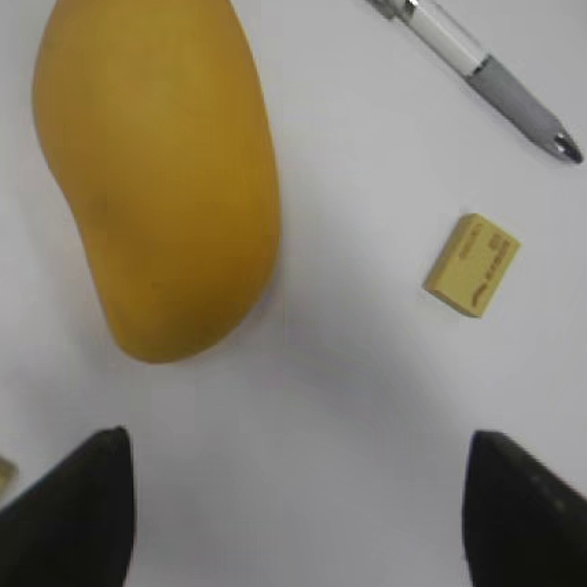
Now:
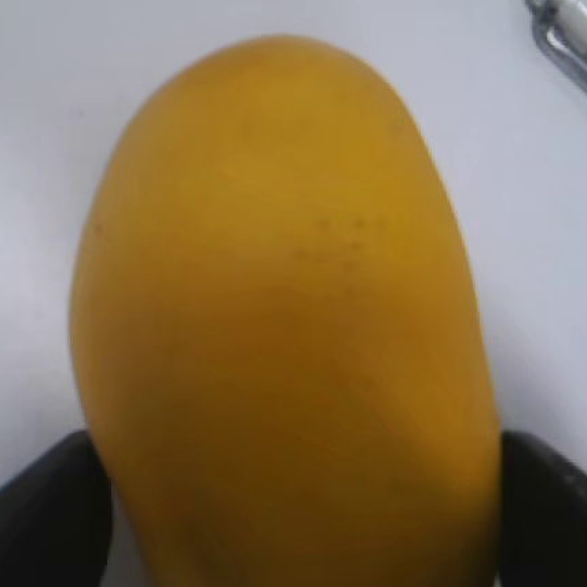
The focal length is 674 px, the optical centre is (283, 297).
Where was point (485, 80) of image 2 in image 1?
out of view
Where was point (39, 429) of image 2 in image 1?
[0, 194]
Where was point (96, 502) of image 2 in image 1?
on the gripper
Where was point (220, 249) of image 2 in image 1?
[93, 45]
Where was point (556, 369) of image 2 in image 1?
[328, 155]
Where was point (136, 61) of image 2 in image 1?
out of view
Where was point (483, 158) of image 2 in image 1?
[275, 19]
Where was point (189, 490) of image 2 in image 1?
[88, 180]
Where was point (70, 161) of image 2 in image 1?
[5, 22]
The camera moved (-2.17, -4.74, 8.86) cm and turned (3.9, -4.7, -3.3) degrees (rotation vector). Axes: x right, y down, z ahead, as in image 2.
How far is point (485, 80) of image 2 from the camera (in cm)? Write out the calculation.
Same point in image 1: out of view, so can't triangulate
Depth by eye ≈ 14.6 cm
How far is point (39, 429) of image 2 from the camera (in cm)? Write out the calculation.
Same point in image 1: (0, 194)
Lens distortion: small
Corrected for the turn = (0, 194) rotated by (-3.9, 4.7, 3.3) degrees = (70, 229)
Shift in y = 229 - 429 = -200 px
Pixels from centre = 229 - 297 = -68 px
Depth = (focal length × move down - pixels from centre × move ahead) / shift = (674 × (-4.74) - (-68) × 8.86) / (-200) = (-3194.76 - (-602.48)) / (-200) = -2592.28 / (-200) = 13.0 cm
